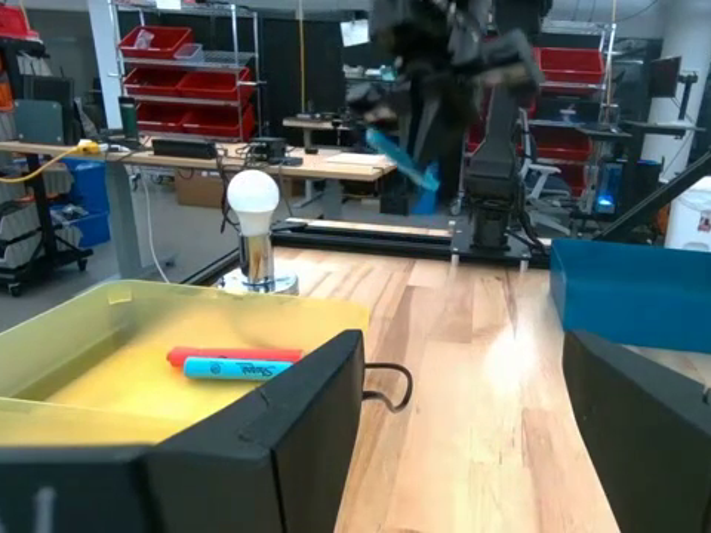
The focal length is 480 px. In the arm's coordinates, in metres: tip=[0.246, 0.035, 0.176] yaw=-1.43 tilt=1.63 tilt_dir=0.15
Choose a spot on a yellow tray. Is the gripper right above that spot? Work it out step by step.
Yellow tray: at (80, 356)
Going straight down, the gripper lands: below the picture
Error right in the picture ≈ -0.306 m
Error up in the picture ≈ 0.280 m
Picture right, in the arm's axes = (cos(yaw), sin(yaw)) = (cos(-1.43), sin(-1.43)) = (0.140, -0.990)
Picture up, in the arm's axes = (-sin(yaw), cos(yaw)) = (0.990, 0.140)
Move = error right · picture right + error up · picture up = -0.306 · (0.140, -0.990) + 0.280 · (0.990, 0.140) = (0.234, 0.342) m
Target = tip + move = (0.246, 0.035) + (0.234, 0.342) = (0.480, 0.377) m
Length of the move = √(0.234² + 0.342²) = 0.414 m
Lined up (within 0.02 m)? 0.414 ≥ 0.02, so no
